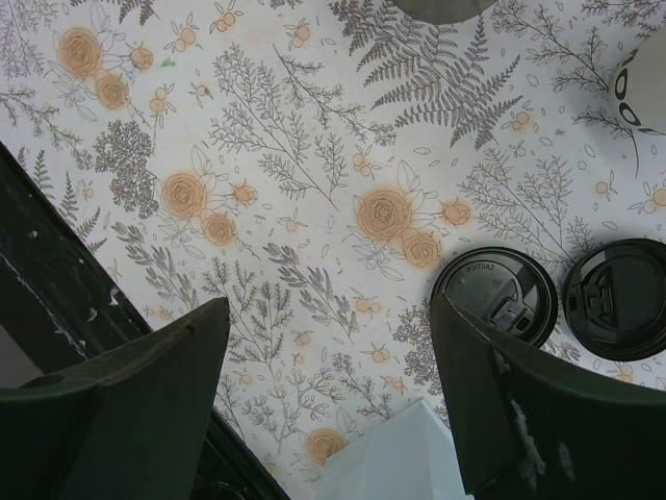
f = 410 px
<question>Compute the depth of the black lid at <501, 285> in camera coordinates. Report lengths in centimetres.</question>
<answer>~32.0cm</answer>
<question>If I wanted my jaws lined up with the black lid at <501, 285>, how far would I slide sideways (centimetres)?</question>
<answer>13.3cm to the right</answer>
